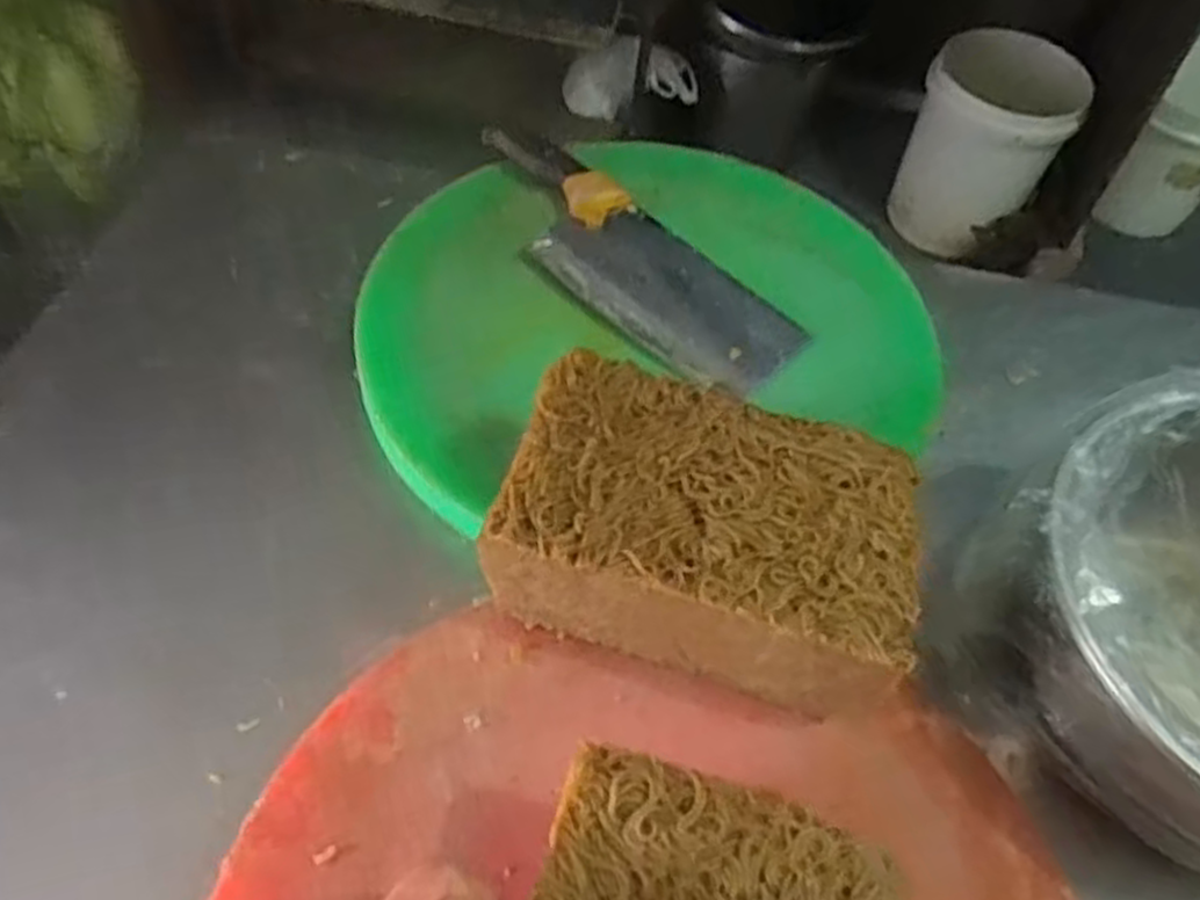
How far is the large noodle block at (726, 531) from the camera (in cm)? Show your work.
Edges: (504, 478), (920, 610)
Actual span ≈ 24.5 cm
Apparent span = √((920 - 504)² + (610 - 478)²) = 436 px
Focal length ≈ 920 px
Distance = focal length · actual span / apparent span = 920 · 24.5 / 436 = 51.7 cm
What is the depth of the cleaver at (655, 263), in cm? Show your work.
Edges: (481, 139), (778, 371)
Actual span ≈ 29.1 cm
Apparent span = √((778 - 481)² + (371 - 139)²) = 377 px
Distance = focal length · actual span / apparent span = 920 · 29.1 / 377 = 71.0 cm
